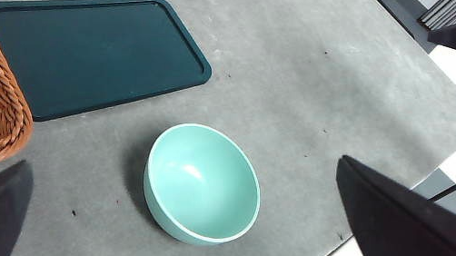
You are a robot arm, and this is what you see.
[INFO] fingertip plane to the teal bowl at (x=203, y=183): 26.9 cm.
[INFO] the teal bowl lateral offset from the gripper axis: Right 1.6 cm.
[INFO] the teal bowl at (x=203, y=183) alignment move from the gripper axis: Right 1.6 cm, then down 20.0 cm.
